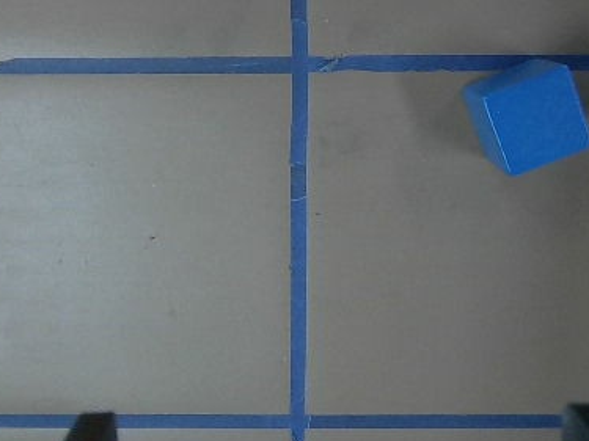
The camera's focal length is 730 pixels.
From where the picture was taken, pixel (314,234) is about 46.8 centimeters away.
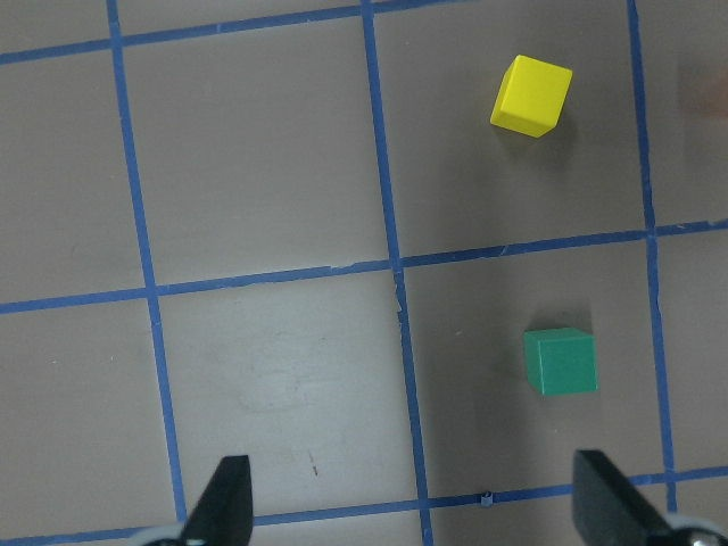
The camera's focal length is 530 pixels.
From where the picture was taken, pixel (685,408) is about 50.9 centimeters away.
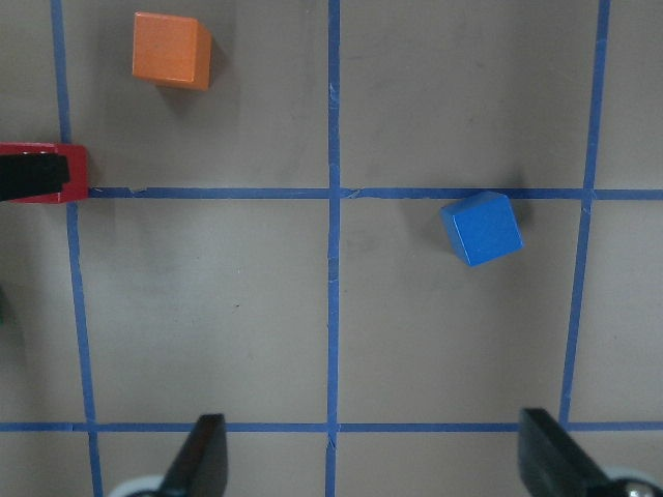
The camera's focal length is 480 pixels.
From where the picture was taken, pixel (609,51) is about 42.9 centimeters away.
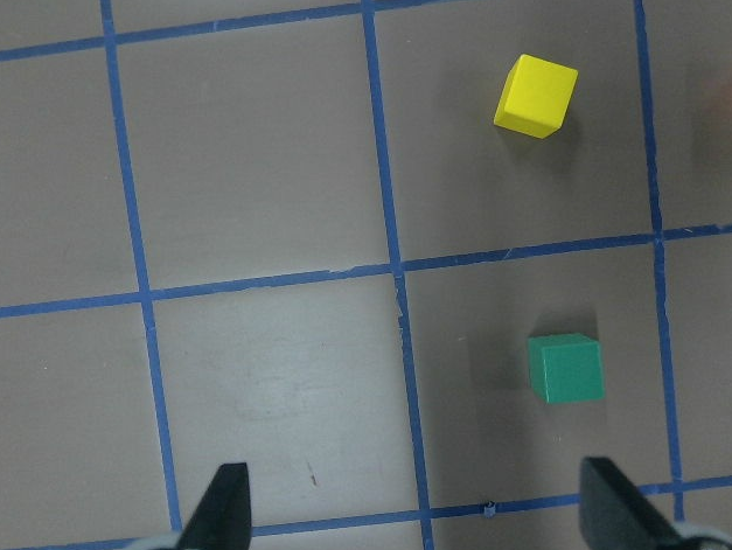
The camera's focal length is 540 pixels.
From where the picture was taken, pixel (497,335) is about 50.8 centimeters away.
